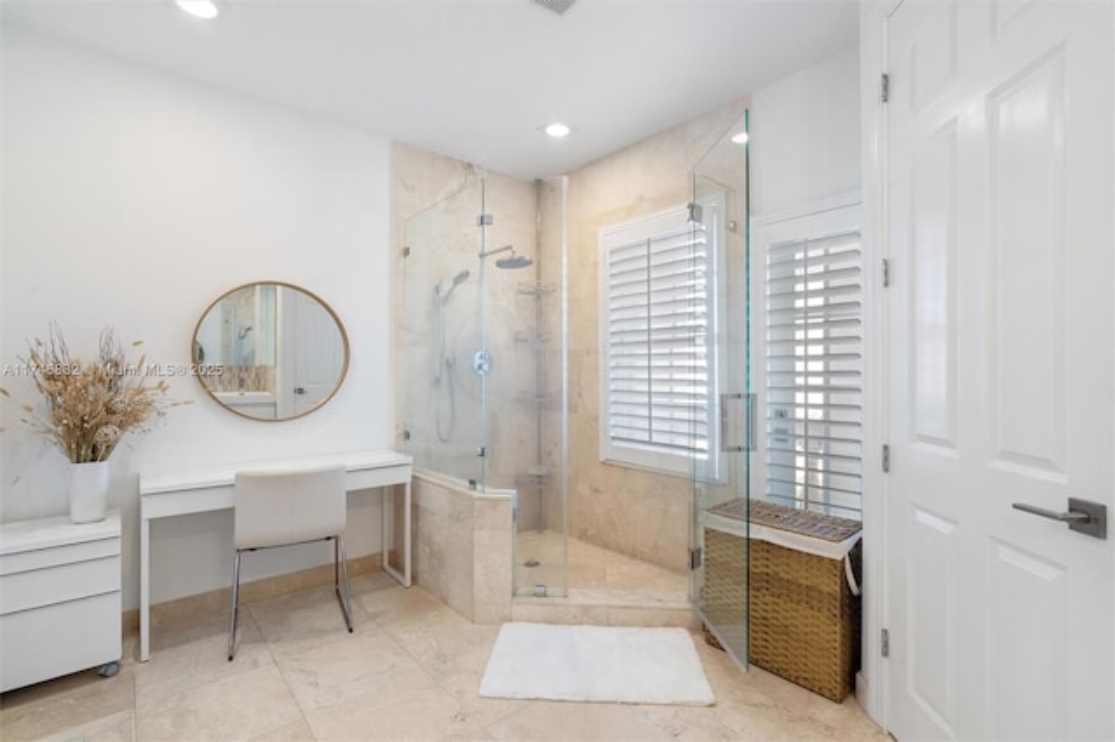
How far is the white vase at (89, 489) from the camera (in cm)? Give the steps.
Edges: (89, 462), (89, 523)
Physical size: about 26.3 cm
Size in pixels = 523 - 462 = 61 px
Focal length: about 520 px
Distance from the camera = focal length * physical size / size in pixels = 520 * 26.3 / 61 = 224.2 cm
